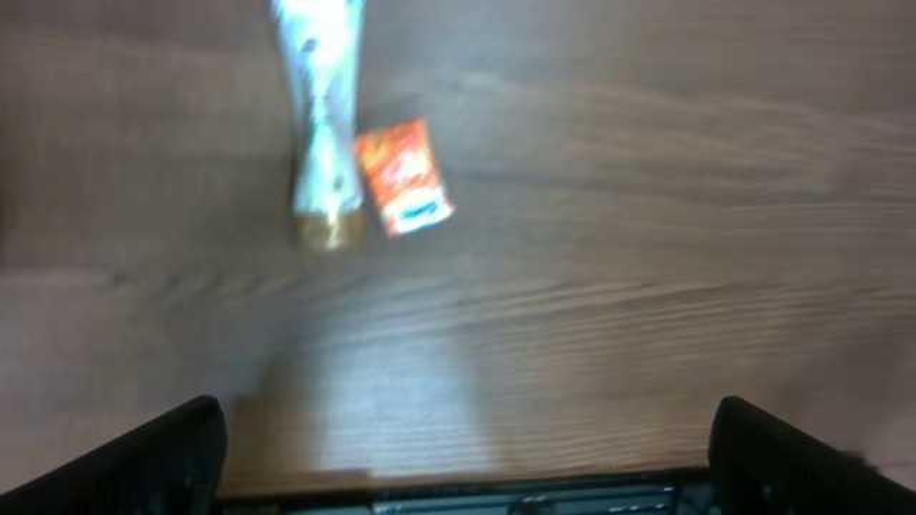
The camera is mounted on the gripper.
> In the camera view, which horizontal direction from the gripper is the small orange packet in?
left
> hand right of the white Pantene tube?
yes
> From what you can see on screen, is the white Pantene tube up or down from the small orange packet?
up
> Suppose the gripper extends 200mm forward. Do the fingertips end up beyond the point level with the small orange packet?
no
